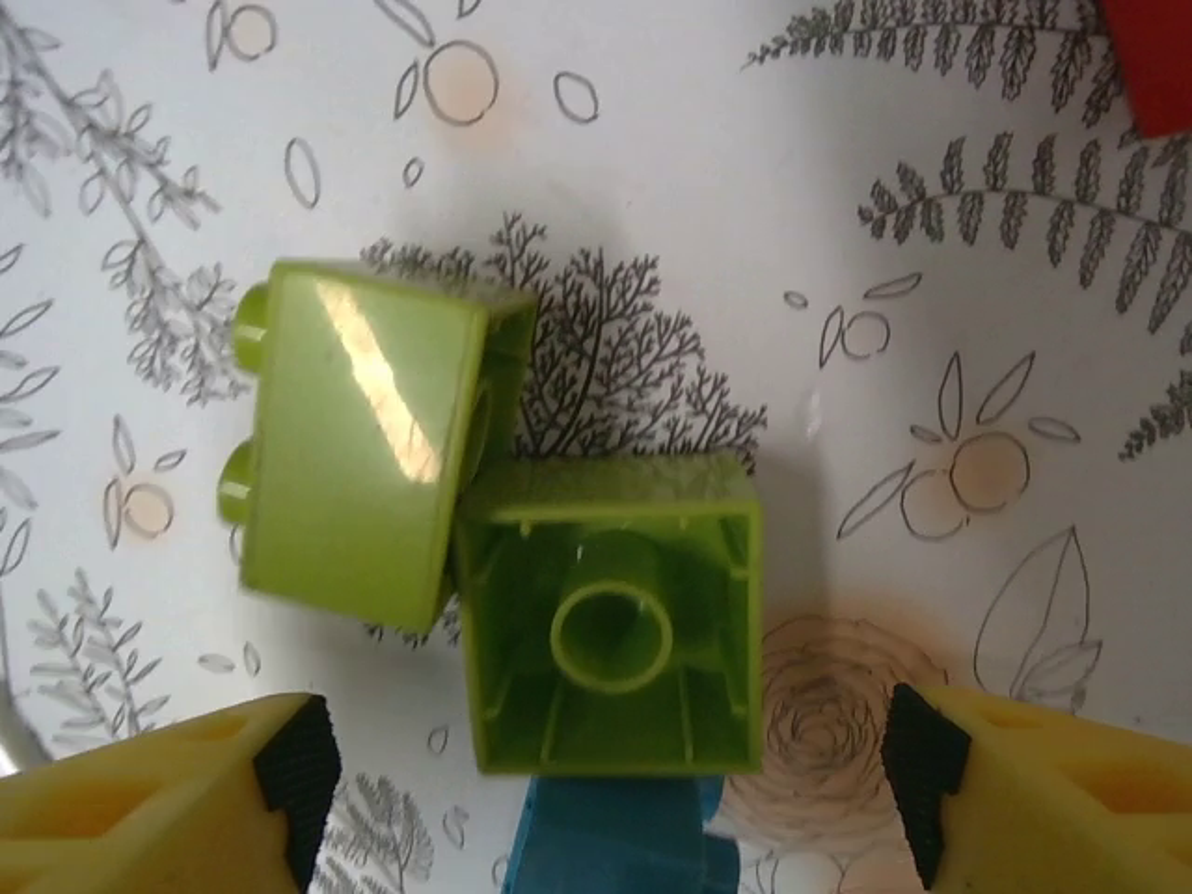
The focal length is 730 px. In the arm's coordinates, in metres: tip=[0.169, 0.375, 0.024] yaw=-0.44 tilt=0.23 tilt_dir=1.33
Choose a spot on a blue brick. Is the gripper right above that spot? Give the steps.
Blue brick: pixel (623, 840)
Where the gripper would land: (610, 723)
Offset right in the picture: about 0.003 m
Offset up in the picture: about -0.003 m
Picture right, in the arm's axes = (cos(yaw), sin(yaw)) = (cos(-0.44), sin(-0.44)) = (0.905, -0.426)
Picture up, in the arm's axes = (-sin(yaw), cos(yaw)) = (0.426, 0.905)
Move = offset right * picture right + offset up * picture up = 0.003 * (0.905, -0.426) + (-0.003) * (0.426, 0.905) = (0.001, -0.004) m
Target = tip + move = (0.169, 0.375) + (0.001, -0.004) = (0.170, 0.371) m
Length of the move = sqrt(0.001^2 + (-0.004)^2) = 0.004 m
Lined up (within 0.02 m)? 0.004 < 0.02, so yes
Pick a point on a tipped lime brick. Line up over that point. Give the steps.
Tipped lime brick: pixel (362, 447)
Where the gripper would land: (610, 723)
Offset right in the picture: about -0.020 m
Offset up in the picture: about 0.041 m
Picture right, in the arm's axes = (cos(yaw), sin(yaw)) = (cos(-0.44), sin(-0.44)) = (0.905, -0.426)
Picture up, in the arm's axes = (-sin(yaw), cos(yaw)) = (0.426, 0.905)
Move = offset right * picture right + offset up * picture up = -0.020 * (0.905, -0.426) + 0.041 * (0.426, 0.905) = (-0.001, 0.046) m
Target = tip + move = (0.169, 0.375) + (-0.001, 0.046) = (0.168, 0.421) m
Length of the move = sqrt((-0.001)^2 + 0.046^2) = 0.046 m
Lined up to begin with (within 0.02 m)? 0.046 >= 0.02, so no
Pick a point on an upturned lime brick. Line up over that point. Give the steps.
Upturned lime brick: pixel (615, 623)
Where the gripper would land: (610, 723)
Offset right in the picture: about 0.002 m
Offset up in the picture: about 0.015 m
Picture right, in the arm's axes = (cos(yaw), sin(yaw)) = (cos(-0.44), sin(-0.44)) = (0.905, -0.426)
Picture up, in the arm's axes = (-sin(yaw), cos(yaw)) = (0.426, 0.905)
Move = offset right * picture right + offset up * picture up = 0.002 * (0.905, -0.426) + 0.015 * (0.426, 0.905) = (0.008, 0.013) m
Target = tip + move = (0.169, 0.375) + (0.008, 0.013) = (0.177, 0.388) m
Length of the move = sqrt(0.008^2 + 0.013^2) = 0.015 m
Lined up to begin with (within 0.02 m)? 0.015 < 0.02, so yes
